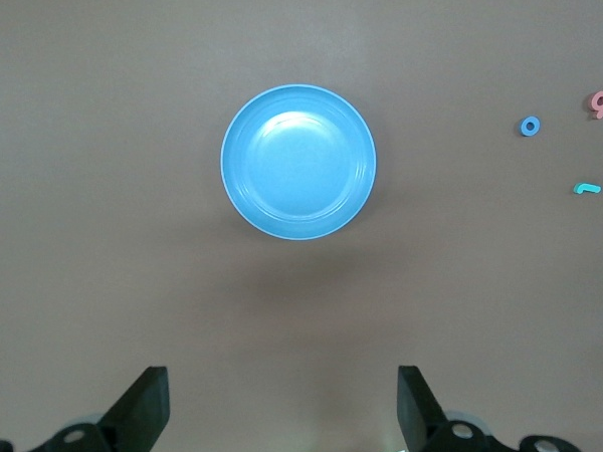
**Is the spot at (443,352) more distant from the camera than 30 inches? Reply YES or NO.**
NO.

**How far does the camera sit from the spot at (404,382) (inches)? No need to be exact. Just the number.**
5

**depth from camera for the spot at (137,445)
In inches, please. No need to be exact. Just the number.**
5

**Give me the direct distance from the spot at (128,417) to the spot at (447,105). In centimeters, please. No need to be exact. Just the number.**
50

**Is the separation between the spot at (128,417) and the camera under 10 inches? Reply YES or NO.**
YES.

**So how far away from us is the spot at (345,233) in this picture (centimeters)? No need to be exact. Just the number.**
54

